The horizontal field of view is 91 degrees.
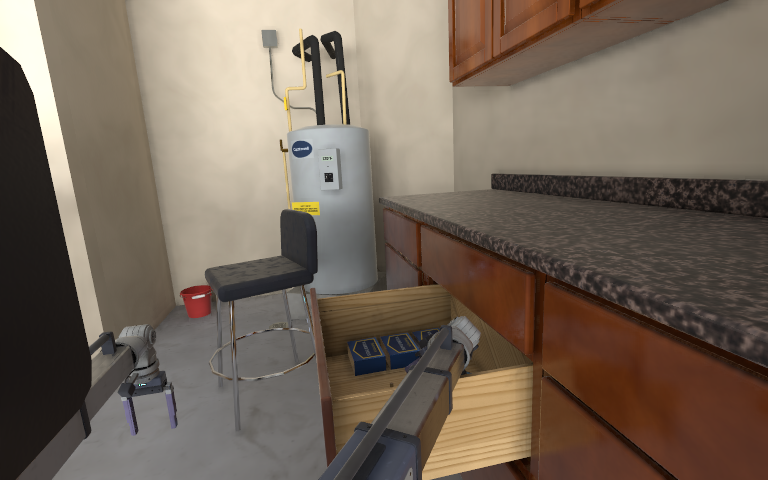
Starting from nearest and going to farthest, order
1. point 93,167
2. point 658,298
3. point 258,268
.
point 658,298 → point 258,268 → point 93,167

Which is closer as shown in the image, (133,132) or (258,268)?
(258,268)

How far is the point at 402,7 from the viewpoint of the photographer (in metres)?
2.72

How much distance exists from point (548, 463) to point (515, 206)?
2.683 ft

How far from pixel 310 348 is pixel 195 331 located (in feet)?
3.03

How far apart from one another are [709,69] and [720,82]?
4.9cm

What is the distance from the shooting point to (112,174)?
230.3cm

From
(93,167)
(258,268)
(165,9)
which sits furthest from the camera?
(165,9)

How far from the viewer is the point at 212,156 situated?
303.3 cm

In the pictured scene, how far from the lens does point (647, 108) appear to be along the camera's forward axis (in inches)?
45.75

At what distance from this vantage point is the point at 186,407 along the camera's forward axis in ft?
5.85

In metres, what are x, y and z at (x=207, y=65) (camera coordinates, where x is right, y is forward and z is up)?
(-1.348, 2.912, 1.332)

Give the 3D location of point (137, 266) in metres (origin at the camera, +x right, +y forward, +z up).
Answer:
(-1.632, 2.525, -0.175)

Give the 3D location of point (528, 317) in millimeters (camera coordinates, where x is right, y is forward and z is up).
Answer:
(278, 733, -149)

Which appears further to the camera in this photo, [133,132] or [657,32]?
[133,132]

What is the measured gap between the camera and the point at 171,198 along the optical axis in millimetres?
3024

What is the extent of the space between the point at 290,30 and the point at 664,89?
2.72m

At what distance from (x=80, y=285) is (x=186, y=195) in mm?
1219

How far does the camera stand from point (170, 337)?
2562mm

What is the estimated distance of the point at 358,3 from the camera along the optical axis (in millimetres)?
3016

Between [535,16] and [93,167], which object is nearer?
[535,16]

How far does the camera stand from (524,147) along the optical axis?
1.81 metres

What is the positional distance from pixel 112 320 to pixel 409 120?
229.5 cm
